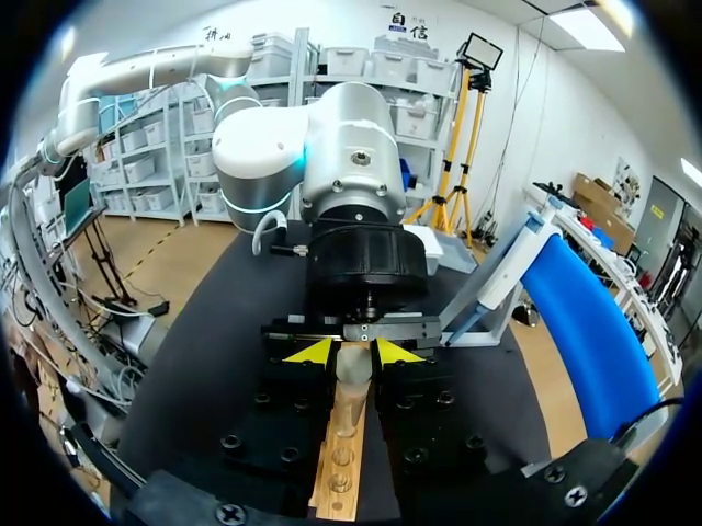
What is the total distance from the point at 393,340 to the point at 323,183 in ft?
0.420

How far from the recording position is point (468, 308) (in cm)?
45.1

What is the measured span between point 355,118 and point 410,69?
1.710 m

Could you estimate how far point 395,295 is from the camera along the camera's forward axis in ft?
0.379

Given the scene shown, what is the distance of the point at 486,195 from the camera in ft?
7.181

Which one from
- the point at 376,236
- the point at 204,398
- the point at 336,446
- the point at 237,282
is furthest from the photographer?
the point at 237,282

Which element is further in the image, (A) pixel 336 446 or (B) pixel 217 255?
(B) pixel 217 255

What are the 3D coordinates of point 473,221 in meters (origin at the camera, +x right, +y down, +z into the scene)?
(1.340, -0.390, 2.387)

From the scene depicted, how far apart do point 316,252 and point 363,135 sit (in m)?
0.133

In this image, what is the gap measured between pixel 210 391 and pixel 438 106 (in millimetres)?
2278

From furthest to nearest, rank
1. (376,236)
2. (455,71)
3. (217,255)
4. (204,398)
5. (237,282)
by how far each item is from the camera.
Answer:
(217,255)
(455,71)
(237,282)
(204,398)
(376,236)

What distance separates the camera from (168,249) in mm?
1686

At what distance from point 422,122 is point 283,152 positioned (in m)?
1.539

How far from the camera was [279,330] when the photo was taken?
155 millimetres

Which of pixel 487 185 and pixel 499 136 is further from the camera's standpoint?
pixel 487 185

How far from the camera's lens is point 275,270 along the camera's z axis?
0.505 m

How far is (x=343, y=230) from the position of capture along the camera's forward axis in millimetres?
109

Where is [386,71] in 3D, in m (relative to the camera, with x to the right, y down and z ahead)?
(0.219, -1.314, 1.254)

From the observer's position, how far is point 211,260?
64.68 inches

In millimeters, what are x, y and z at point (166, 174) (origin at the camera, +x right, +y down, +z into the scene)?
(-2268, -972, 1946)

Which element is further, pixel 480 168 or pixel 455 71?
pixel 480 168

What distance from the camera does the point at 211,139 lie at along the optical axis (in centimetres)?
194.9

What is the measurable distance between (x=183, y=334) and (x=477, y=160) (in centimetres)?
254.8
